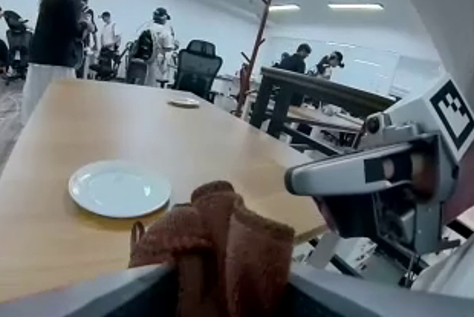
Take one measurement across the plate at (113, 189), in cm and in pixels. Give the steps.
Actual size ≈ 14.4 cm
Opposite edges: (69, 189), (170, 189)
Size in the image = 170 − 69 = 101 px
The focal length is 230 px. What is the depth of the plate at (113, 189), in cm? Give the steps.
Distance from the camera = focal length × actual size / size in the image = 230 × 14.4 / 101 = 32.8 cm
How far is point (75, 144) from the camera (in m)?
0.414
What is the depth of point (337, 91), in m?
0.699
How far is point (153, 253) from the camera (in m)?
0.103
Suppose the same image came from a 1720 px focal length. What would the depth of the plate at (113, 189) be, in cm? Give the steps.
Distance from the camera = focal length × actual size / size in the image = 1720 × 14.4 / 101 = 245.2 cm
